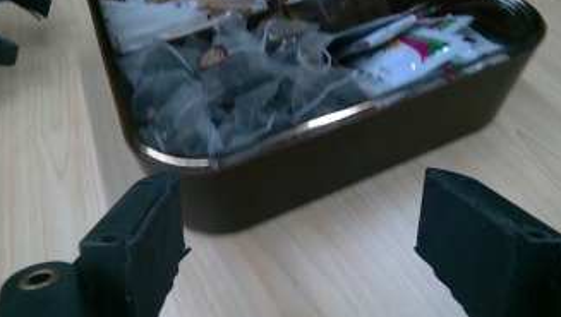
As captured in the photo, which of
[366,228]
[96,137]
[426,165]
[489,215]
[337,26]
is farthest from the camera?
[337,26]

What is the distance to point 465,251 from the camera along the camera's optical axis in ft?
0.267

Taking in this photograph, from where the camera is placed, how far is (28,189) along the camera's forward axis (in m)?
0.241

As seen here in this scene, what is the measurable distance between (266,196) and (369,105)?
7.1 centimetres

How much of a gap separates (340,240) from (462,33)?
158 mm

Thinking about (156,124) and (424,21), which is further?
(424,21)

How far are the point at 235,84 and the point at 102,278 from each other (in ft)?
0.552

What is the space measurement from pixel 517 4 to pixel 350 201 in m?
0.164

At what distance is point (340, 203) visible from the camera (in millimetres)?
227

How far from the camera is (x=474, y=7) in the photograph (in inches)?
10.52

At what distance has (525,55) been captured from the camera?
0.712 ft

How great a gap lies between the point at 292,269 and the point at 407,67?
0.139 metres

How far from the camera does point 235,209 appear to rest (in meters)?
0.199

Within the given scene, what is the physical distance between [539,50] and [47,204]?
1.267 feet

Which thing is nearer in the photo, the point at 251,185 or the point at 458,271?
the point at 458,271

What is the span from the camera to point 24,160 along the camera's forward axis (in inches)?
10.12

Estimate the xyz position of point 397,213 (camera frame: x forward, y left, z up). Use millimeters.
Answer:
(221, -69, -32)

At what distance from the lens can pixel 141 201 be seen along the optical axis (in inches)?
3.15

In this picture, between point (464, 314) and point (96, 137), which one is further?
point (96, 137)

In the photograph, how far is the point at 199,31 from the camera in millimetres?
253

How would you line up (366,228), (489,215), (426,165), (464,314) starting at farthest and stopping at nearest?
(426,165) > (366,228) > (464,314) > (489,215)

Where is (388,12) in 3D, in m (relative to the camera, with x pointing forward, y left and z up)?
(0.315, -0.090, 0.121)

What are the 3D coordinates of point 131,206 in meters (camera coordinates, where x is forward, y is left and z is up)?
(0.078, 0.032, -0.010)
